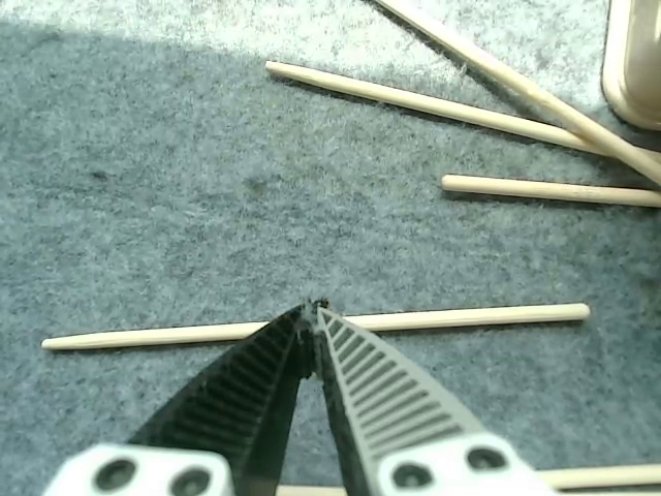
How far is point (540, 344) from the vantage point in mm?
160

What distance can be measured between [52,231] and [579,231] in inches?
7.73

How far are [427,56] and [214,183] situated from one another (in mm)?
96

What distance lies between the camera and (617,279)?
16.2 cm

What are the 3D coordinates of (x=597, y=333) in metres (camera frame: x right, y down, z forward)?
(0.091, 0.029, 0.159)

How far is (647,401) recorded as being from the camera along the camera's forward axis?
0.508 feet

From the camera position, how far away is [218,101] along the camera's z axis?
7.25 inches

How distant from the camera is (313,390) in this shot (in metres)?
0.16

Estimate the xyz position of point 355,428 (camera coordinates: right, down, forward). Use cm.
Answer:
(0.5, 3.2, 8.4)

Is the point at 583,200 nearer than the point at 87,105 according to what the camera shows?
Yes

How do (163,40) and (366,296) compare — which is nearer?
(366,296)

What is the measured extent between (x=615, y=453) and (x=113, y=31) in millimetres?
245

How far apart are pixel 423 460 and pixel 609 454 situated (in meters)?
0.12

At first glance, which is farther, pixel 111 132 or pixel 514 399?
pixel 111 132

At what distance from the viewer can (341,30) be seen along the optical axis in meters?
0.18

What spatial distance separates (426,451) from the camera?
2.90 inches

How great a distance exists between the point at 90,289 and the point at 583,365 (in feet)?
0.58

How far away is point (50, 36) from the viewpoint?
0.640 feet

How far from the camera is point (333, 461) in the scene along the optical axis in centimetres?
15.9

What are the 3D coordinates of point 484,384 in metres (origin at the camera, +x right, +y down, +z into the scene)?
(0.053, 0.047, 0.159)

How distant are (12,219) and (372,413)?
168 millimetres
